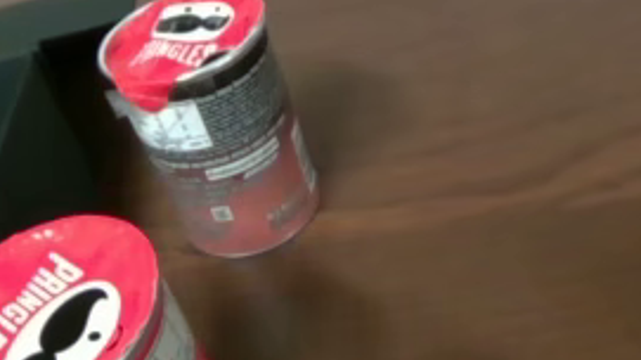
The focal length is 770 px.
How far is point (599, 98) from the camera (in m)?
0.366
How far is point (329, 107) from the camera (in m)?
0.410
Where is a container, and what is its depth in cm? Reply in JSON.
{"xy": [185, 55], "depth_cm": 29.1}
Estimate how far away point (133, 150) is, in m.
0.421
